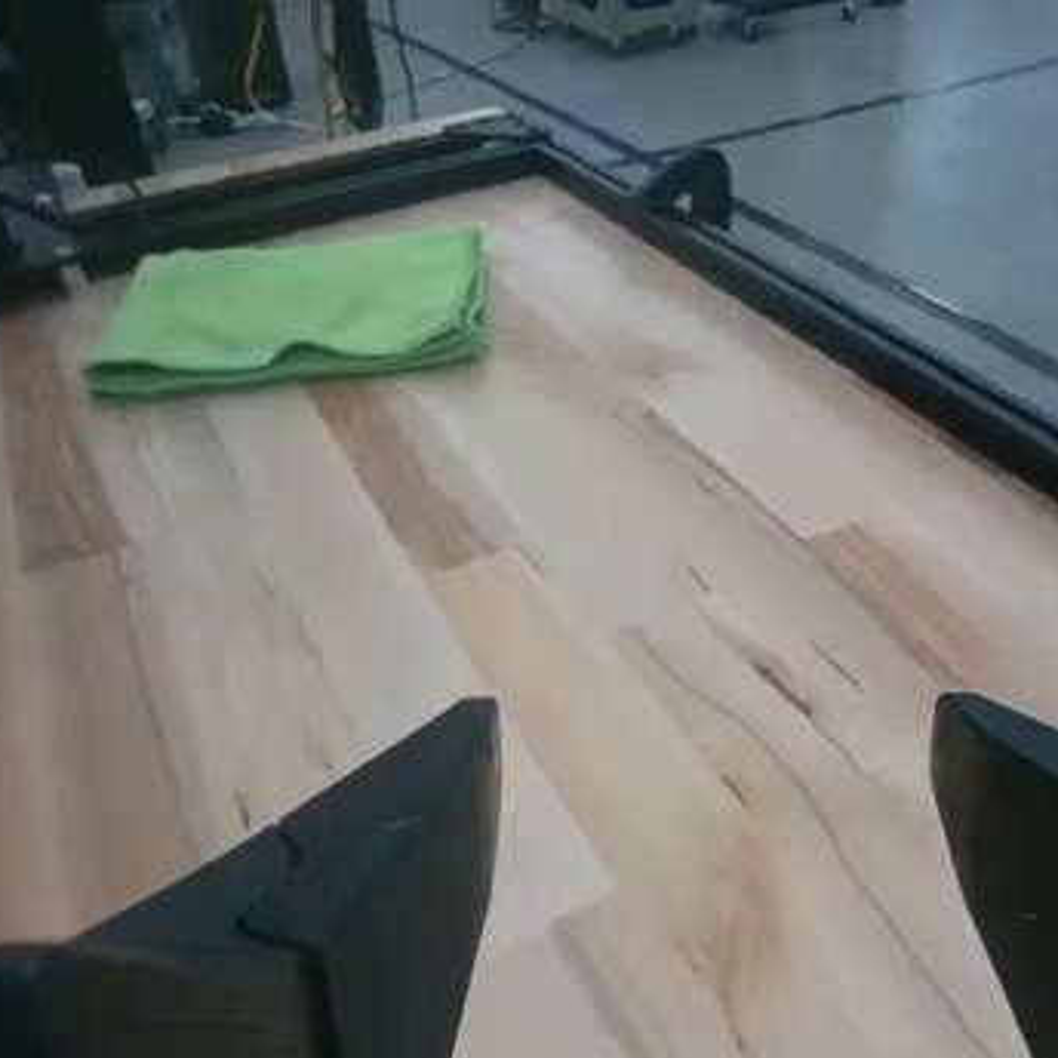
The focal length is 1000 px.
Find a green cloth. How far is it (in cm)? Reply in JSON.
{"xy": [361, 306], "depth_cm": 52.4}
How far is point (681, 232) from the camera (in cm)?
57.7
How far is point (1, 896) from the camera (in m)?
0.27
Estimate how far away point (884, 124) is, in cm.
344.1
